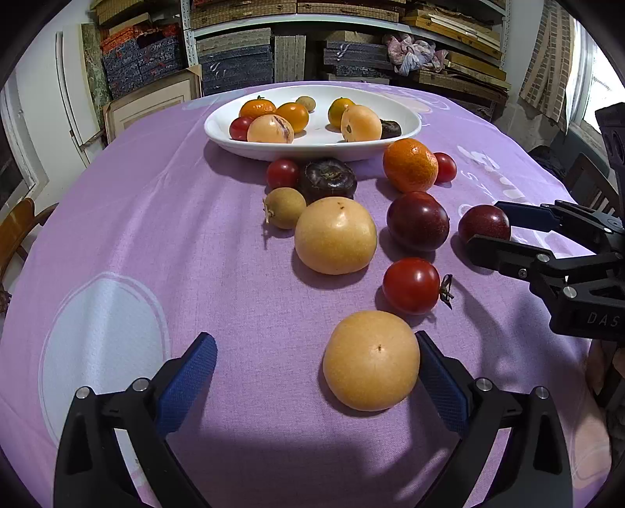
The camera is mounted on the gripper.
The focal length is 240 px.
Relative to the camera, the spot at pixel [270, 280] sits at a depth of 14.0 cm.
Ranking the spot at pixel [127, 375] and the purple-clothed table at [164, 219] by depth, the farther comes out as the purple-clothed table at [164, 219].
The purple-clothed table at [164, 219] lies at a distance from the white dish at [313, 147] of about 13.8 cm.
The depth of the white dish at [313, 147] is 16.6 cm.
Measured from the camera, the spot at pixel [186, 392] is 7.5 cm away.
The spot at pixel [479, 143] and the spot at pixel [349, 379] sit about 43.2 cm from each other.
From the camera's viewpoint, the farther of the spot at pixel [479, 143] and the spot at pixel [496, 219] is the spot at pixel [479, 143].
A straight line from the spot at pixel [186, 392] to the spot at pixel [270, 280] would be 8.1 cm long.
